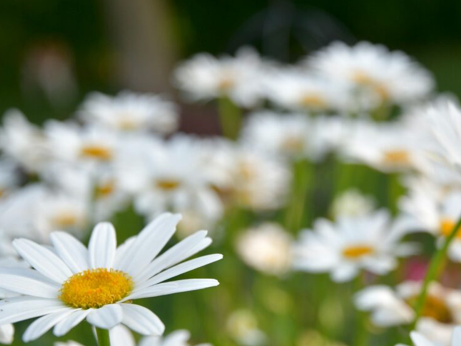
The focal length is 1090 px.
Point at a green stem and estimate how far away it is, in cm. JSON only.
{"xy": [441, 256], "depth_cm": 36.8}
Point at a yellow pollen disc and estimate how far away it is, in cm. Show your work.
Pixel: (95, 287)
Opposite edges: (60, 294), (133, 281)
Apparent size = √((133 − 60)² + (294 − 281)²) = 74 px
Physical size ≈ 2.1 cm
Distance from the camera = focal length × physical size / apparent size = 1090 × 2.1 / 74 = 30.9 cm
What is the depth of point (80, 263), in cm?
32.3
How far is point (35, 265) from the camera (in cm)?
30.7
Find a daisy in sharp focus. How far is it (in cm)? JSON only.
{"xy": [94, 280], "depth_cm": 30.7}
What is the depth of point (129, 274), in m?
0.320
